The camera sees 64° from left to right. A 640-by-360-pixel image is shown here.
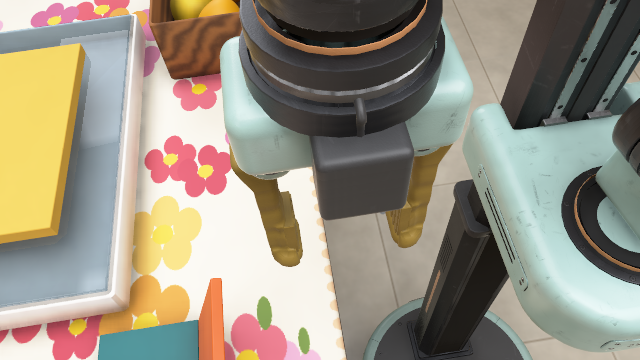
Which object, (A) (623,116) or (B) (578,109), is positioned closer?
(A) (623,116)

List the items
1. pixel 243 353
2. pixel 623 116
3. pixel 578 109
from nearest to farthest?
pixel 623 116 < pixel 578 109 < pixel 243 353

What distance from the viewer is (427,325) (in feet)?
3.562

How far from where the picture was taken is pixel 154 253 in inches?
32.47

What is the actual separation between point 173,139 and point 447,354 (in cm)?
81.1

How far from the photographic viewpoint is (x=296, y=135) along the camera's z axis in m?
0.176

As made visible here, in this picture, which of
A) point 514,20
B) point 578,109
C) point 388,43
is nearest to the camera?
point 388,43

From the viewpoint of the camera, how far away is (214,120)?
3.187ft

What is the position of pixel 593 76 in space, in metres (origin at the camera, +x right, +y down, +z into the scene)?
(0.244, -0.092, 0.459)

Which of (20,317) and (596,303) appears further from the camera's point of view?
(20,317)

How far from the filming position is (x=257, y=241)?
0.826 meters

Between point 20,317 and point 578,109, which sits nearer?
point 578,109

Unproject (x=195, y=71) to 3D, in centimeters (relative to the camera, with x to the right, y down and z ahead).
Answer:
(-24.7, -21.5, 102.1)

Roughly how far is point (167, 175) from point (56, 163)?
0.176 meters

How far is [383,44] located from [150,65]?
1008mm

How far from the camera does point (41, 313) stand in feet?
2.408

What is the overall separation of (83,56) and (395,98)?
38.18 inches

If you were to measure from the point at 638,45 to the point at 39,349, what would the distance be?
2.721 ft

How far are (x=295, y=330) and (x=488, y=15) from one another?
187.8cm

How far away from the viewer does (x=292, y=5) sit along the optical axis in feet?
0.435

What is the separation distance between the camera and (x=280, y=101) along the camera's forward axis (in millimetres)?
159

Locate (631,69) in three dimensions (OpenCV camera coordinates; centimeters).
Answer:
(28.0, -9.9, 46.2)

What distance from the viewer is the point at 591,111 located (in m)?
0.506
